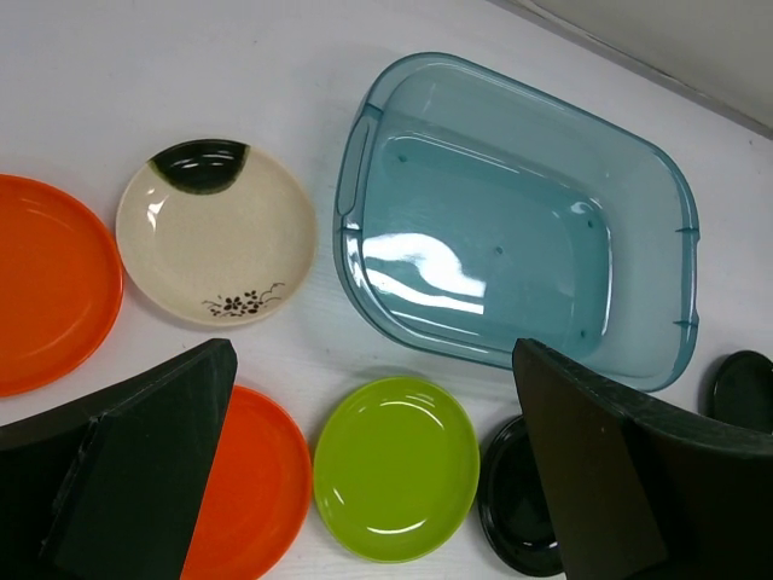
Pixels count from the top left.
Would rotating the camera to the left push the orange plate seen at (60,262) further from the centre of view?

no

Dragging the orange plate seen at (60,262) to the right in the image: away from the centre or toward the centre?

toward the centre

